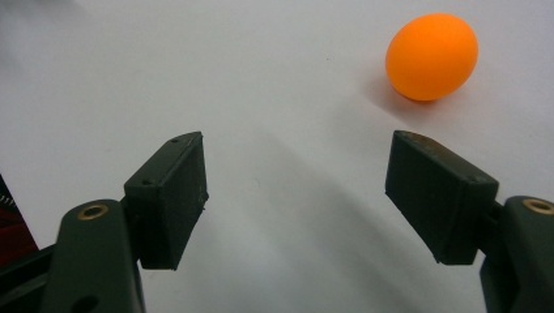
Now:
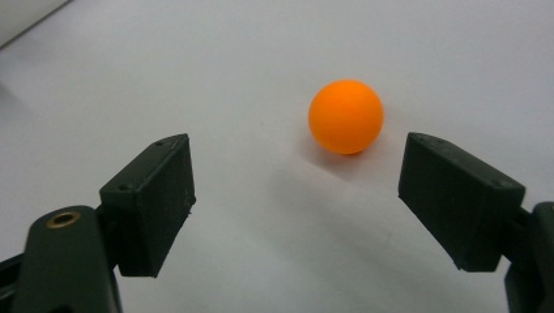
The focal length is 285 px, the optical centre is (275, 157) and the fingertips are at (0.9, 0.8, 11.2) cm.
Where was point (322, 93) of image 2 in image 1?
[407, 29]
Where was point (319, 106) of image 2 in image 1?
[400, 45]
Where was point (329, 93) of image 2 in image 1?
[415, 30]
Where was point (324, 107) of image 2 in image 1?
[406, 47]
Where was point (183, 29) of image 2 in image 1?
out of view
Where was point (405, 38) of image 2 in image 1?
out of view
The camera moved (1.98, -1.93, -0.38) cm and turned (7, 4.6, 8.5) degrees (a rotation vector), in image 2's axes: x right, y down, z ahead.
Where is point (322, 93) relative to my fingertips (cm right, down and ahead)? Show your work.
Same point in image 1: (407, 29)
Lens distortion: small
Without the rotation = (407, 29) rotated by (-7, -4.6, -8.5) degrees = (359, 57)
Shift in x = 359 - 322 = 37 px
Pixels from centre = 359 - 275 = 84 px
Depth = (focal length * move right - pixels from centre * move ahead) / shift = (285 * 1.98 - 84 * (-0.38)) / 37 = (564.3 - (-31.92)) / 37 = 596.22 / 37 = 16.1 cm
Right of the camera = (x - centre x) * depth / focal length = (322 - 275) * 16.1 / 285 = 2.7 cm
Down from the camera = (y - centre y) * depth / focal length = (93 - 157) * 16.1 / 285 = -3.6 cm
From the fingertips = (right, down, depth) - fingertips = (2.7, -3.6, 16.1) - (0.9, 0.8, 11.2) = (1.8, -4.4, 4.9) cm
Would closing now pinch that exact spot? no
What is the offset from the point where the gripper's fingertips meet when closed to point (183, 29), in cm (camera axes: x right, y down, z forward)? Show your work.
Same point in image 1: out of view, so can't triangulate
Depth ~ 26.3 cm
Right of the camera ~ -8.6 cm
Down from the camera ~ -12.0 cm
From the fingertips = (right, down, depth) - fingertips = (-8.6, -12.0, 26.3) - (0.9, 0.8, 11.2) = (-9.5, -12.8, 15.1) cm
Would closing now pinch that exact spot? no
